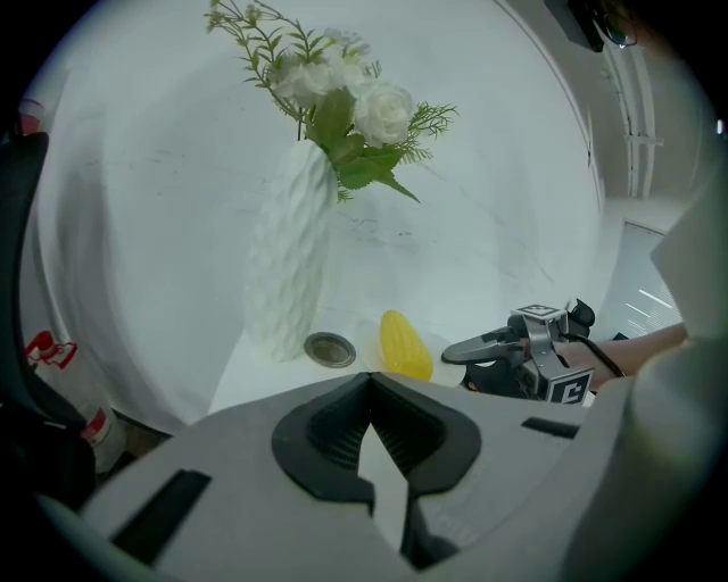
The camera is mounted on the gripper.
<question>Point to the small round metal disc, then give the depth in cm.</question>
<answer>(331,348), 23 cm</answer>
<question>How far away from the viewer does the spot at pixel (336,371) sit? Round it.</question>
<answer>20 cm or so.</answer>
<question>Quick one: depth of the white ribbed vase? Round it.</question>
<answer>12 cm from the camera.</answer>
<question>Is the spot at pixel (418,306) nearer the camera than the spot at pixel (234,316) is? (Y/N)</question>
<answer>N.</answer>
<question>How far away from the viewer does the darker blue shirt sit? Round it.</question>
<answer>There isn't a darker blue shirt in this view.</answer>
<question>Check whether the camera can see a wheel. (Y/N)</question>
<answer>N.</answer>
